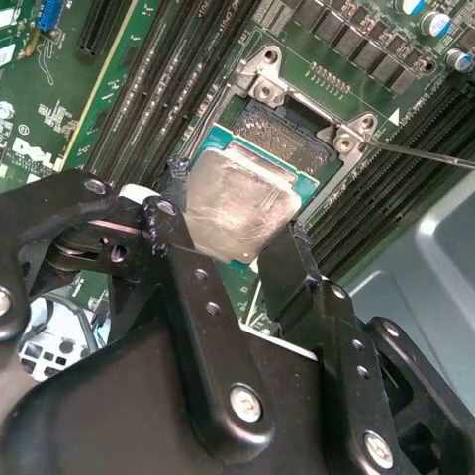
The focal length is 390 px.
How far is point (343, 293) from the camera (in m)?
0.121
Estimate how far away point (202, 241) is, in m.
0.154
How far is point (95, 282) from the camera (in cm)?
24.6
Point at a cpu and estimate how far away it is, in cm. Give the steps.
Location: (237, 198)
Edges: (187, 171), (279, 227)
Span in the image = √((279 - 187)² + (227 - 171)²) = 108 px
True span ≈ 4.1 cm
Distance = focal length · true span / span in the image = 390 · 4.1 / 108 = 14.8 cm
